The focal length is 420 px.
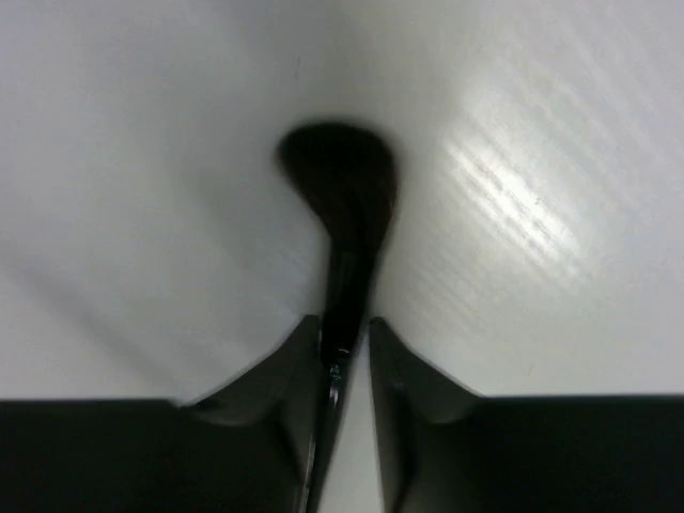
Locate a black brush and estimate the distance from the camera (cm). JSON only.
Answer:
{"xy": [344, 203], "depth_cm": 13.1}

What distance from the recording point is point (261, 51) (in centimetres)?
11.7

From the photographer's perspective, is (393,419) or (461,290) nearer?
(393,419)

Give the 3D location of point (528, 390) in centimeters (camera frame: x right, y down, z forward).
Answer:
(6.7, 4.8, 15.6)

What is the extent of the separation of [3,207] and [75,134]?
0.137 ft

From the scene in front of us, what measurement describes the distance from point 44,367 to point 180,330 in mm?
67

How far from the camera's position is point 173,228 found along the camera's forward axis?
14.1cm

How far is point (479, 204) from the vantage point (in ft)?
0.424

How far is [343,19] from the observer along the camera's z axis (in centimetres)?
11.2

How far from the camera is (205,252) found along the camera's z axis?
144mm

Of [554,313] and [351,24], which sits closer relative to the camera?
[351,24]

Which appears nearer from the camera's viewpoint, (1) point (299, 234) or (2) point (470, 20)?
(2) point (470, 20)

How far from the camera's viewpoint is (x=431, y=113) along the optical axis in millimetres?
120

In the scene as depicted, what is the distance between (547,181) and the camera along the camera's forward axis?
0.408ft

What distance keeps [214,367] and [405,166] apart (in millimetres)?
106

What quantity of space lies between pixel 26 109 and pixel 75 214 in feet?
0.113

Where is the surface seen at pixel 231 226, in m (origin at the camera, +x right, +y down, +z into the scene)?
(-0.039, -0.012, 0.139)

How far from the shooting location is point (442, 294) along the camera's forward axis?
0.143 meters
